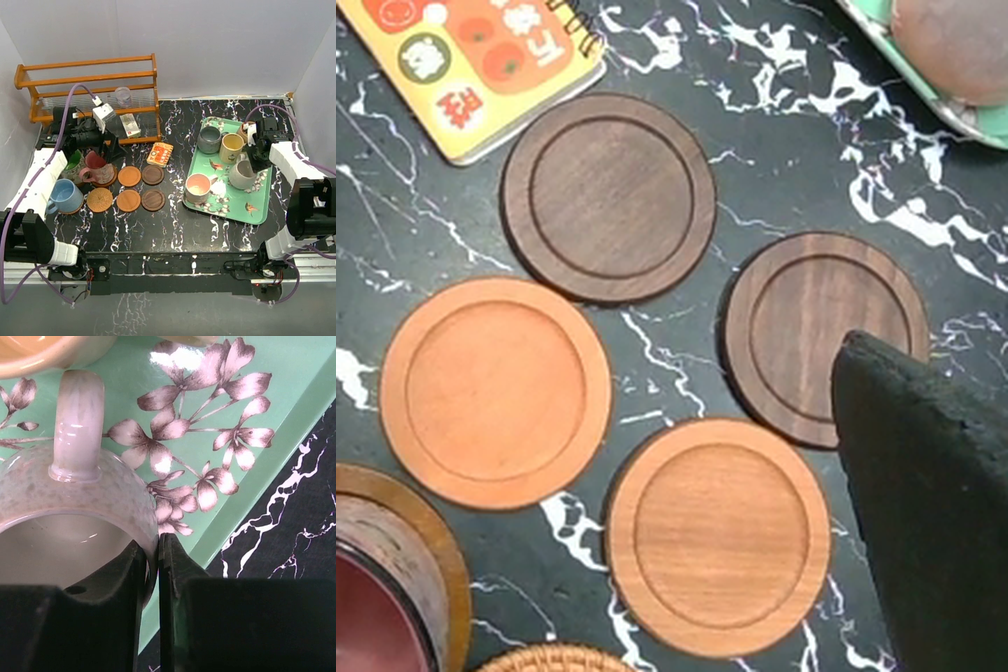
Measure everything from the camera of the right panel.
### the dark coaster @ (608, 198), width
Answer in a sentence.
The span of the dark coaster @ (608, 198) from edge to edge is 0.089 m.

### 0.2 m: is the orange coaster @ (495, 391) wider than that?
No.

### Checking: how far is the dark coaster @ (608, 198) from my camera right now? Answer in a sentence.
Looking through the camera, the dark coaster @ (608, 198) is about 0.371 m away.

